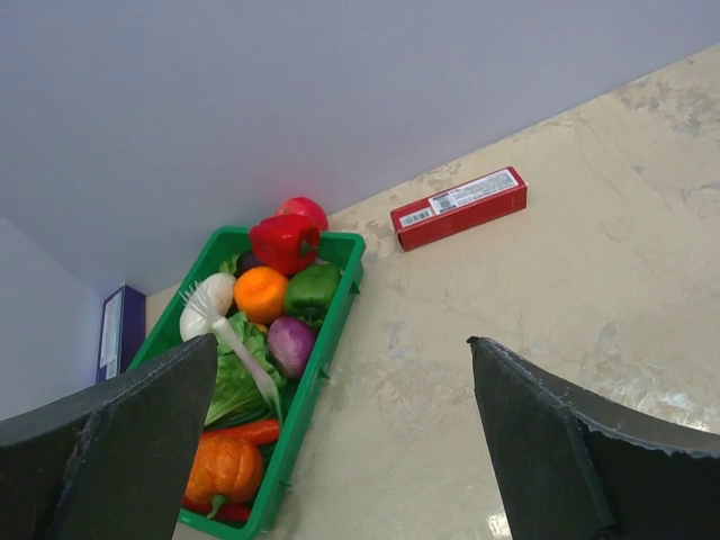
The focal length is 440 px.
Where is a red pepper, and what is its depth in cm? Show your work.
Pixel: (286, 239)
Edges: (262, 260), (312, 223)
Apparent size = √((312 - 262)² + (260 - 223)²) = 62 px
True size ≈ 8.3 cm
Distance = focal length · true size / apparent size = 440 · 8.3 / 62 = 58.9 cm
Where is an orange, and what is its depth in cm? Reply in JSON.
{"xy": [261, 287], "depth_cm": 56.8}
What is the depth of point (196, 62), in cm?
50.1
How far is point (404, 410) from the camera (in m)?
0.486
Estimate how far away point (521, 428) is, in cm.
10.2
